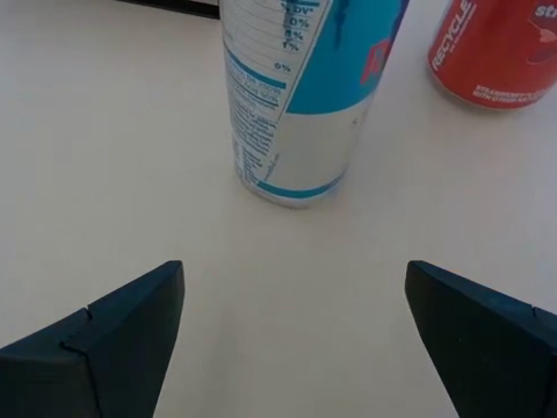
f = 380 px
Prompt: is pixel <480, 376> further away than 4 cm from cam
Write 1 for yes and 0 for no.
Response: 1

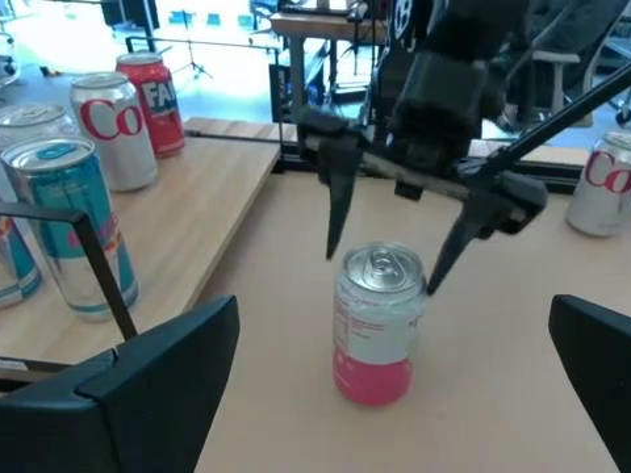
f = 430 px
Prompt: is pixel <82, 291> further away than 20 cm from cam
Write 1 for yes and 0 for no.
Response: 1

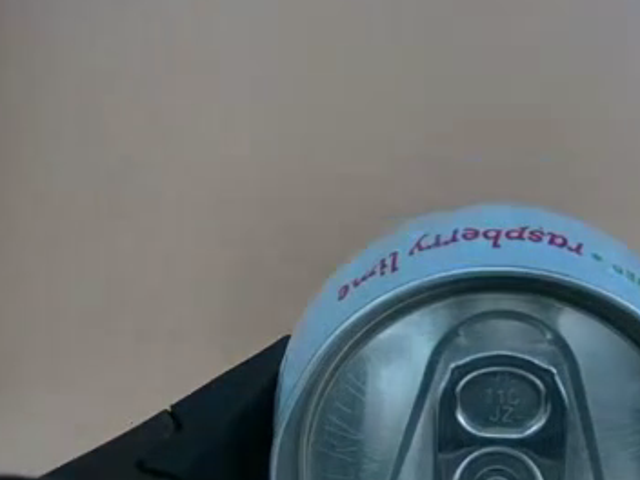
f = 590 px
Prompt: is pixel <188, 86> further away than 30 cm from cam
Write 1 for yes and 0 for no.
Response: 0

